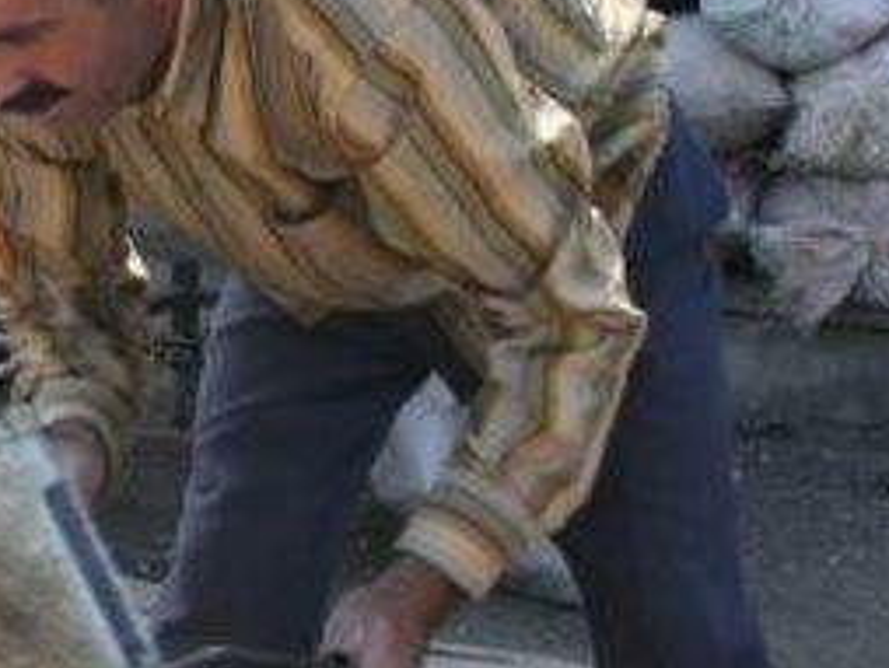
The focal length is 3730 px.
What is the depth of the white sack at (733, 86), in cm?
632.0
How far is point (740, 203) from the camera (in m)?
6.469
